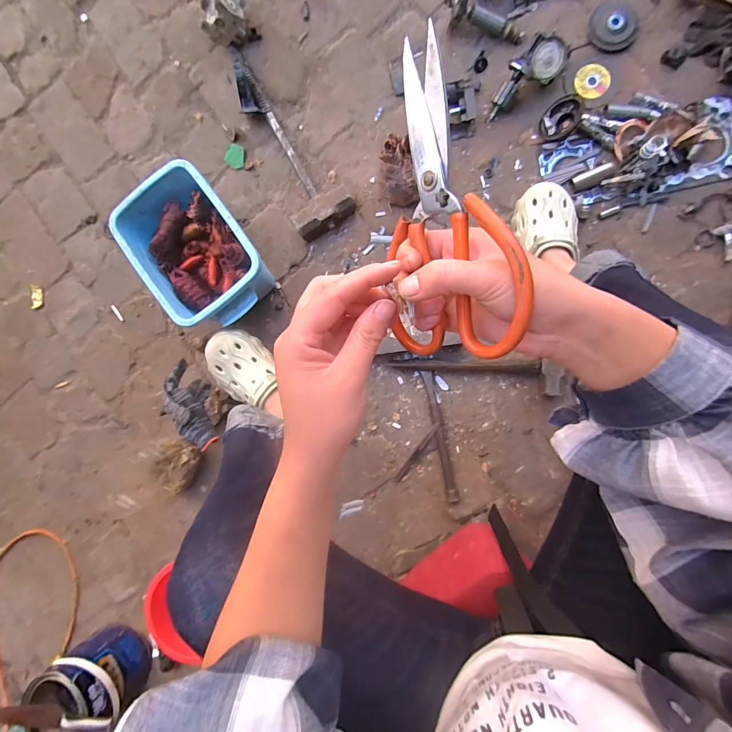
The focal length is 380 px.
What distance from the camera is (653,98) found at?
0.662 metres

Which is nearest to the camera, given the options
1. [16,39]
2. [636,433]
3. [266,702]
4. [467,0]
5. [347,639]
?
[266,702]

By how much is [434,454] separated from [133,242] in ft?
2.308

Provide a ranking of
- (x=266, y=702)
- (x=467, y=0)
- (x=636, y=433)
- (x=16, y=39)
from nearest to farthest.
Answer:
(x=266, y=702), (x=636, y=433), (x=467, y=0), (x=16, y=39)

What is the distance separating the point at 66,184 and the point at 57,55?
0.938 ft

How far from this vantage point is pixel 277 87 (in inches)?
30.92

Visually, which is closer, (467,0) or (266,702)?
(266,702)

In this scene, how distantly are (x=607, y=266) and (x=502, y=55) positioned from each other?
0.524m

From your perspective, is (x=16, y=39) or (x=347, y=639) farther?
(x=16, y=39)

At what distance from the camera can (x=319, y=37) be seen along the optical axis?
76.2 cm

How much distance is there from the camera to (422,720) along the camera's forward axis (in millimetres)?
380

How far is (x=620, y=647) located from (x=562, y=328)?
351mm

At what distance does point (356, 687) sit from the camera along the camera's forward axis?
342 mm

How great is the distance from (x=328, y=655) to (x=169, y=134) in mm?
983

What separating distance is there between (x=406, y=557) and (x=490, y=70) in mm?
973

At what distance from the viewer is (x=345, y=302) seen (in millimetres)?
231

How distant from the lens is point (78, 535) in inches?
33.95

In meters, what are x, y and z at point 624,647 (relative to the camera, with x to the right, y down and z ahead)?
(0.250, 0.272, 0.364)

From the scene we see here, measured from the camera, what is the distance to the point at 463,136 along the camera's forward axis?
2.405 ft

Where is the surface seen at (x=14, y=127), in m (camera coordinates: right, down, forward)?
(-0.785, -0.534, 0.842)

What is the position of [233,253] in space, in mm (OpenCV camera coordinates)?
(-245, -208, 696)

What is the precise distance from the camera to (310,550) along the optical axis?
0.866 ft

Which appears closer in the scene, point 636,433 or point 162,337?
point 636,433
